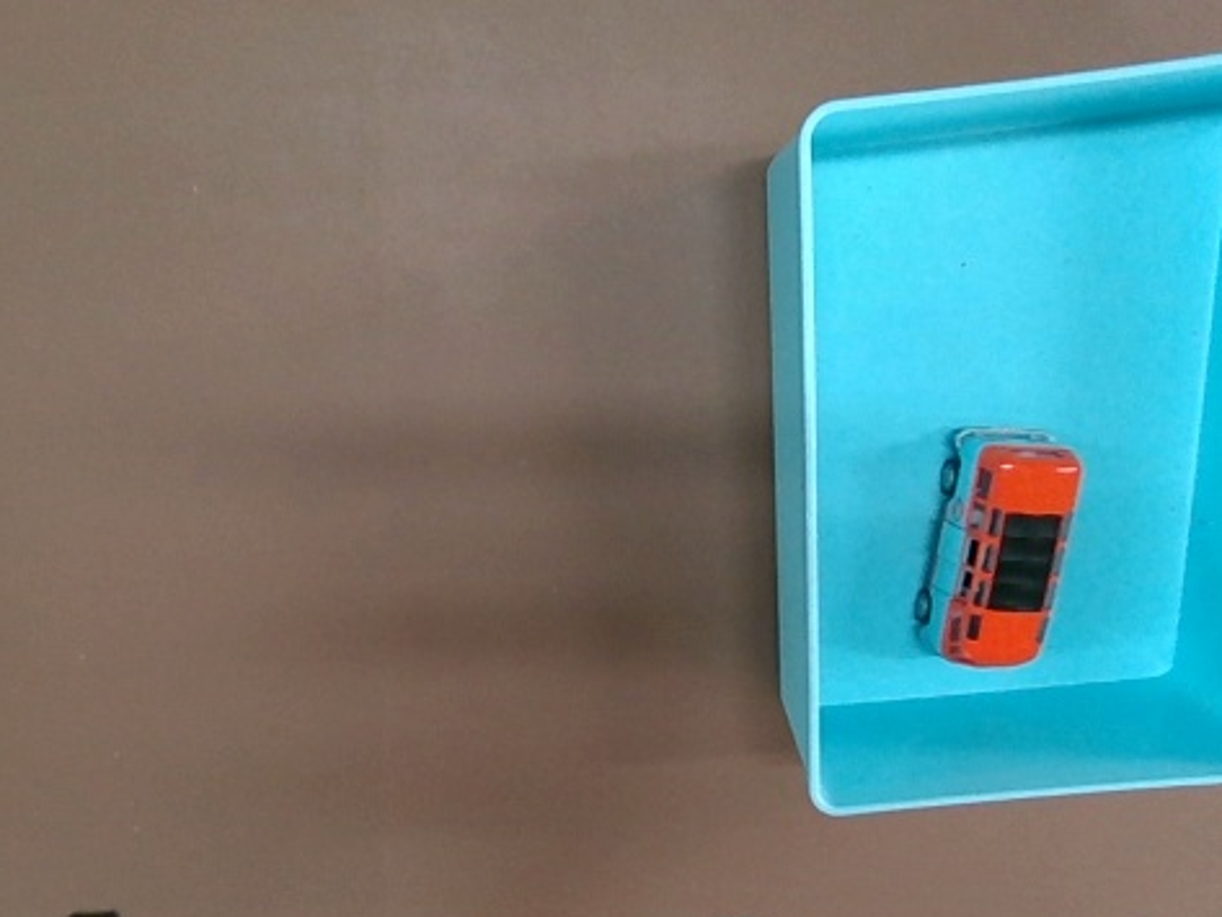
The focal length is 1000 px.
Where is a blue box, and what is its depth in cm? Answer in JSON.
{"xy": [1068, 257], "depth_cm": 49.6}
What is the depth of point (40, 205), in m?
0.51
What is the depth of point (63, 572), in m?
0.57
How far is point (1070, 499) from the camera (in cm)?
47.7
